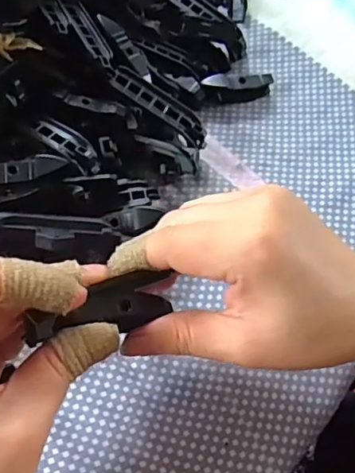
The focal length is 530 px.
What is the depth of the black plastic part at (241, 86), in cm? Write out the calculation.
Edge pixels: (200, 84), (273, 81)
Physical span: about 5.1 cm
Span in the image = sqrt((273 - 200)^2 + (84 - 81)^2) = 73 px
Depth = focal length * physical span / span in the image = 530 * 5.1 / 73 = 37.0 cm
